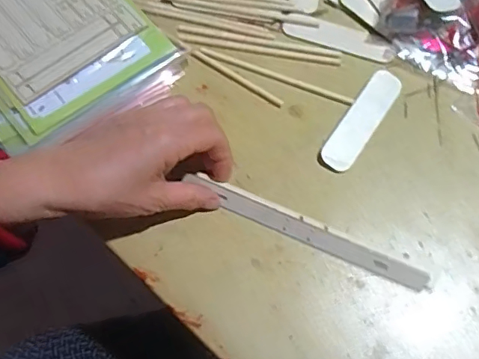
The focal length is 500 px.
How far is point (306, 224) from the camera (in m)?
0.376
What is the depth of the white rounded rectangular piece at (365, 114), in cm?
42.4
